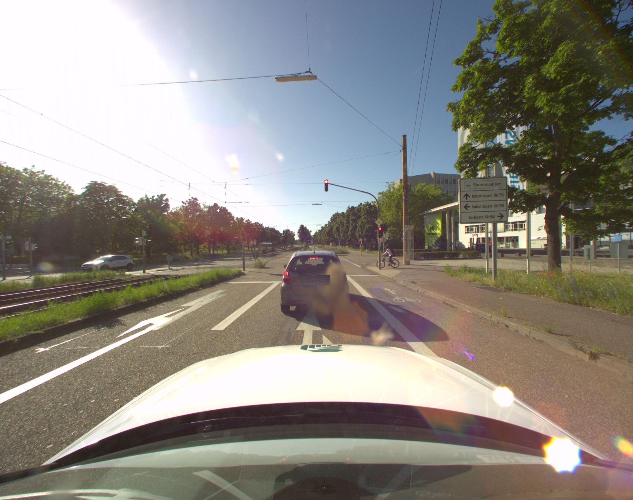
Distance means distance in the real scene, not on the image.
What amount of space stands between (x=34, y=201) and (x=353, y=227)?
62354 millimetres

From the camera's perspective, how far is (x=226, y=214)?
70.2 metres

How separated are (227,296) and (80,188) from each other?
44.6 m

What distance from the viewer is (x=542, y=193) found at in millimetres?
10777

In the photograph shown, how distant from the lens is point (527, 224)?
49.2 feet

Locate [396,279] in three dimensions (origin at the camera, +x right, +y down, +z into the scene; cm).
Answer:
(394, 141, 1245)

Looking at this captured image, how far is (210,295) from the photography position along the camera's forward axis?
875 cm

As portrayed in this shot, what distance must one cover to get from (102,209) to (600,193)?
51.4 metres

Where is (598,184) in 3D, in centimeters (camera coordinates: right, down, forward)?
(1135, -261, 1009)

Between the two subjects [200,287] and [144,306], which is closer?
[144,306]

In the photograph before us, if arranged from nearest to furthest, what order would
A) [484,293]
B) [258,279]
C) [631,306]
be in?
[631,306] → [484,293] → [258,279]

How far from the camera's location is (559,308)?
582 cm

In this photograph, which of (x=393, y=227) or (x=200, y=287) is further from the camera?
(x=393, y=227)

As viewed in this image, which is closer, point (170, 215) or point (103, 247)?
point (103, 247)

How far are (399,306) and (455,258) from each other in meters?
29.2

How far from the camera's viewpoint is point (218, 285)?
11510 mm

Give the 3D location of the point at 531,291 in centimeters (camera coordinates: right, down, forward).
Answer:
(658, 125, 772)

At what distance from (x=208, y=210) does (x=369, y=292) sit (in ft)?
224

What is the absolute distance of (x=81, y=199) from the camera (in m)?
38.3

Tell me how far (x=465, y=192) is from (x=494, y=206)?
4.11 ft

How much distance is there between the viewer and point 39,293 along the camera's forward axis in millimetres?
10767

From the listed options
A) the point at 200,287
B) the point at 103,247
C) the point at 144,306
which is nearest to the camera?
the point at 144,306

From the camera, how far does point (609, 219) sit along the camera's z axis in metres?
10.0
